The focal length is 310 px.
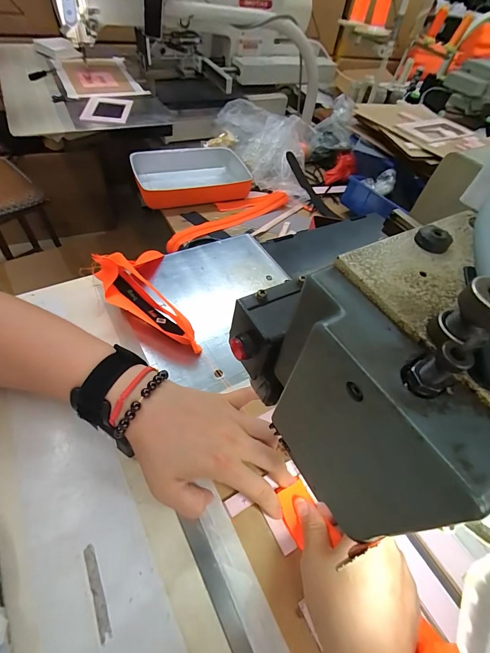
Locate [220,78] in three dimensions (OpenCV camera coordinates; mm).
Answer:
(-78, -778, 973)

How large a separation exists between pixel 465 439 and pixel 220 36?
128.2cm

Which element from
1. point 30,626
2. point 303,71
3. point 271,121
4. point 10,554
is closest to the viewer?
point 30,626

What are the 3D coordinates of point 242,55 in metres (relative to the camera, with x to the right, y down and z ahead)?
(-0.010, -0.935, 1.070)

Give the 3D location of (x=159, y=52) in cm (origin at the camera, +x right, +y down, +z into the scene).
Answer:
(-26.2, -83.2, 93.6)

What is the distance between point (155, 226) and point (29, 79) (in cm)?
75.9

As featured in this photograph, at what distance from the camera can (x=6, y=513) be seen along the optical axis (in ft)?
0.83

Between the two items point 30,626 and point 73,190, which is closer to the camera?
point 30,626

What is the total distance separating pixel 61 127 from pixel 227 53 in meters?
0.66

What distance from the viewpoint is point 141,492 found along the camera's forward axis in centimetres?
28.0

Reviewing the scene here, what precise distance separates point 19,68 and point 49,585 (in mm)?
1201

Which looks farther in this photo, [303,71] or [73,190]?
[73,190]

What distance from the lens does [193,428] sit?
246mm

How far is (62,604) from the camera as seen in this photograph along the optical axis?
8.97 inches

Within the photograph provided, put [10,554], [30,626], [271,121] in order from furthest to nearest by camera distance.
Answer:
[271,121]
[10,554]
[30,626]

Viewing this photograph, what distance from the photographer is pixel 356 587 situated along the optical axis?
195mm

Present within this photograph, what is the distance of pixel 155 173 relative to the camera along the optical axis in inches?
30.46

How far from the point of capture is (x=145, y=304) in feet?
1.31

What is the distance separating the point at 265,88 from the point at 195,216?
705 millimetres

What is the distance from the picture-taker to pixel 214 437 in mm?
252

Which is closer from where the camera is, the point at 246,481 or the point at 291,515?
the point at 246,481

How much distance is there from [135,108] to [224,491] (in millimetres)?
1006

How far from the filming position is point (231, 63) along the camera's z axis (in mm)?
1052
